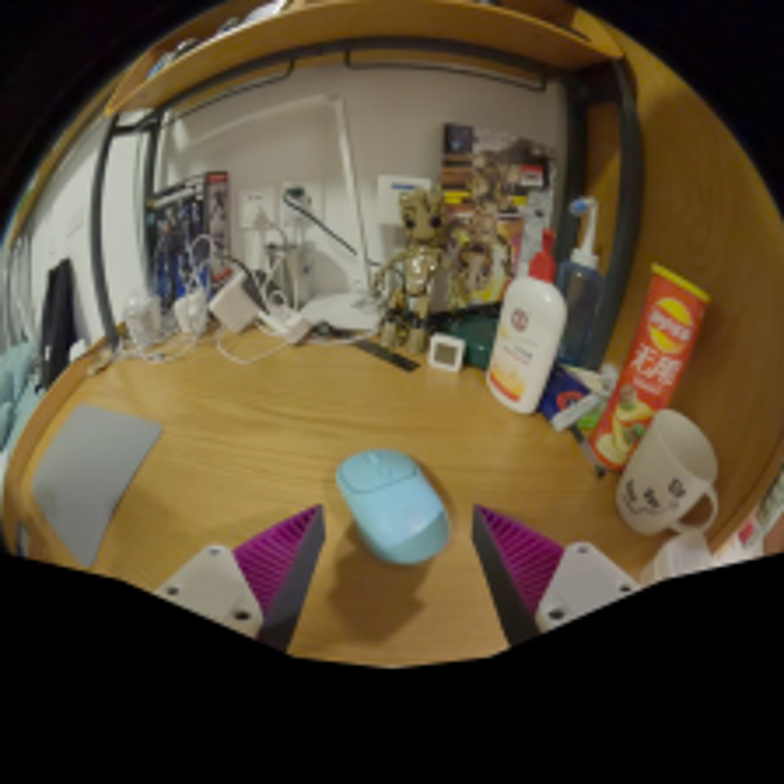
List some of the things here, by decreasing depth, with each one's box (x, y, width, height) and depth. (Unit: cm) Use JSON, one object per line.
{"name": "white power adapter", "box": [175, 287, 31, 49], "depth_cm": 45.0}
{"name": "white power adapter", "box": [210, 273, 49, 59], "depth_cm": 44.0}
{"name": "gold robot figurine", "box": [371, 189, 77, 165], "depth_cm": 42.8}
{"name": "white power adapter", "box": [259, 308, 53, 35], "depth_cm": 41.8}
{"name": "small white square clock", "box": [427, 332, 39, 39], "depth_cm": 39.3}
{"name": "clear blue bottle", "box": [556, 196, 50, 172], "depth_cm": 33.3}
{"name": "white lotion pump bottle", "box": [486, 231, 81, 182], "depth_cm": 27.1}
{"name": "light blue computer mouse", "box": [336, 448, 112, 116], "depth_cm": 20.3}

